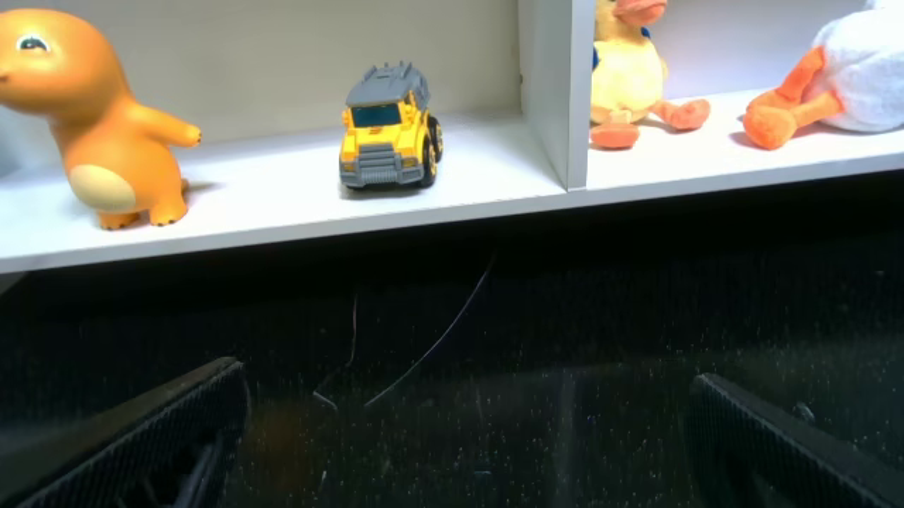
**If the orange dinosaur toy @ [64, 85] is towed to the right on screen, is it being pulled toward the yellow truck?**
yes

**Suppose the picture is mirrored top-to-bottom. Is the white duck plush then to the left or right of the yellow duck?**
right

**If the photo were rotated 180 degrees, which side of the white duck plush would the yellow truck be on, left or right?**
right

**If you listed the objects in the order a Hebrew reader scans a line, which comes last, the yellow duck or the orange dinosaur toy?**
the orange dinosaur toy

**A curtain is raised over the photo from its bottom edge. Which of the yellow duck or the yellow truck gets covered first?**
the yellow truck

